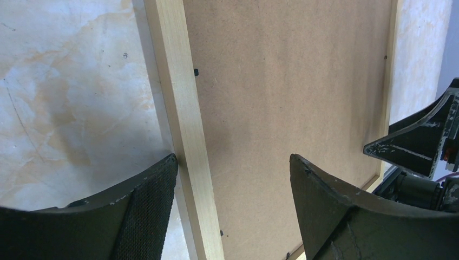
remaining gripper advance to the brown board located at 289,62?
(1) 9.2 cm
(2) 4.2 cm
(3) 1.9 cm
1
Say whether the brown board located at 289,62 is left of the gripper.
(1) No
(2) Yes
1
